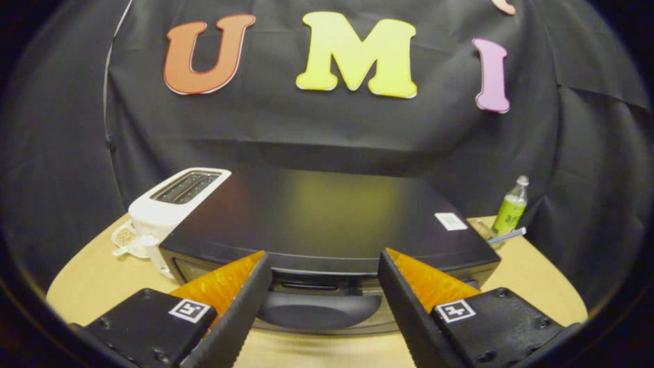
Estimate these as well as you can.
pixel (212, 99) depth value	53.9 centimeters.
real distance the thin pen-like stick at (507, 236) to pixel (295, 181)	37.9 centimeters.
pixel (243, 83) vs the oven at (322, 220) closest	The oven at (322, 220).
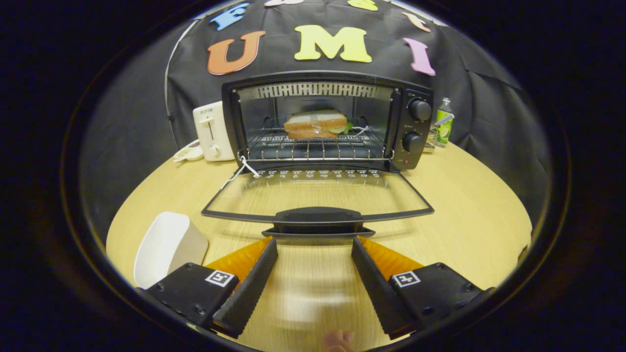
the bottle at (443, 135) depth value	37.5 centimeters.
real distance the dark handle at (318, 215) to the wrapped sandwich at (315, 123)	16.8 centimeters.
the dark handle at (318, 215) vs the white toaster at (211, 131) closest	The dark handle.
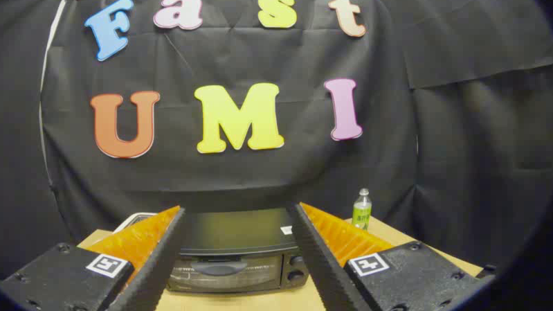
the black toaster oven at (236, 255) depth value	39.0 centimeters.
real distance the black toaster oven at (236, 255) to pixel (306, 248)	32.5 centimeters.
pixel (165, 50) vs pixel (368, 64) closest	Pixel (165, 50).
